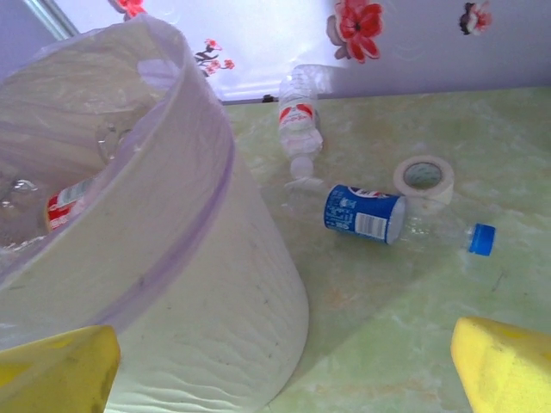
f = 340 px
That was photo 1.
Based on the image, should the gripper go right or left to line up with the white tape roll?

right

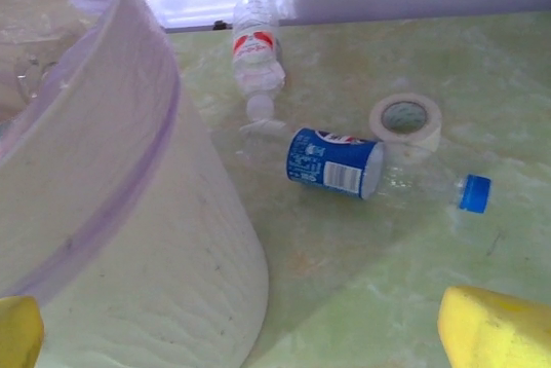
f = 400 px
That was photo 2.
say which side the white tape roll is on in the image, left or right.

right

